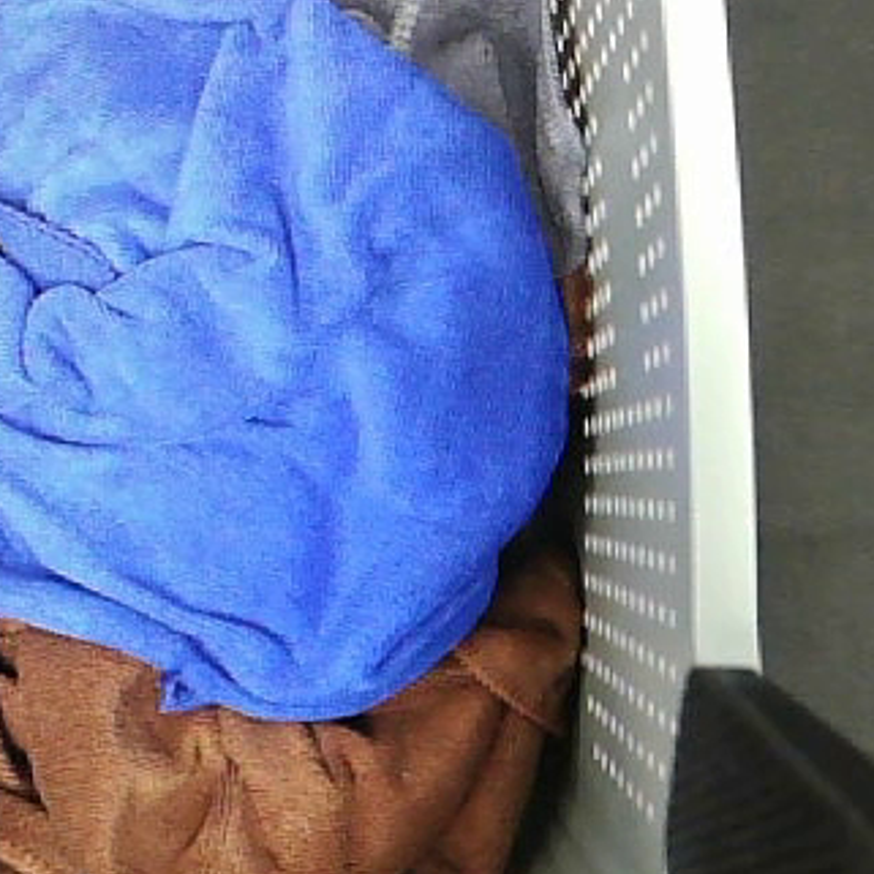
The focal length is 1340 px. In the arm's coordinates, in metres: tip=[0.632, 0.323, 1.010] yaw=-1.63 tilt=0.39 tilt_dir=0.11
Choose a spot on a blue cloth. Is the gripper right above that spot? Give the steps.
Blue cloth: pixel (230, 434)
Where the gripper would land: (366, 559)
Gap right in the picture ≈ -0.035 m
Gap up in the picture ≈ 0.031 m
Picture right, in the arm's axes = (cos(yaw), sin(yaw)) = (cos(-1.63), sin(-1.63)) = (-0.059, -0.998)
Picture up, in the arm's axes = (-sin(yaw), cos(yaw)) = (0.998, -0.059)
Move = gap right × picture right + gap up × picture up = -0.035 × (-0.059, -0.998) + 0.031 × (0.998, -0.059) = (0.033, 0.033) m
Target = tip + move = (0.632, 0.323) + (0.033, 0.033) = (0.665, 0.356) m
Distance to move = √(0.033² + 0.033²) = 0.047 m
Lined up (within 0.02 m)? 0.047 ≥ 0.02, so no
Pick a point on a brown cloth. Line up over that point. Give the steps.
Brown cloth: pixel (156, 837)
Where the gripper would land: (366, 559)
Gap right in the picture ≈ -0.050 m
Gap up in the picture ≈ -0.066 m
Picture right, in the arm's axes = (cos(yaw), sin(yaw)) = (cos(-1.63), sin(-1.63)) = (-0.059, -0.998)
Picture up, in the arm's axes = (-sin(yaw), cos(yaw)) = (0.998, -0.059)
Move = gap right × picture right + gap up × picture up = -0.050 × (-0.059, -0.998) + (-0.066) × (0.998, -0.059) = (-0.063, 0.054) m
Target = tip + move = (0.632, 0.323) + (-0.063, 0.054) = (0.569, 0.377) m
Distance to move = √((-0.063)² + 0.054²) = 0.083 m
Lined up before moving (within 0.02 m)? 0.083 ≥ 0.02, so no
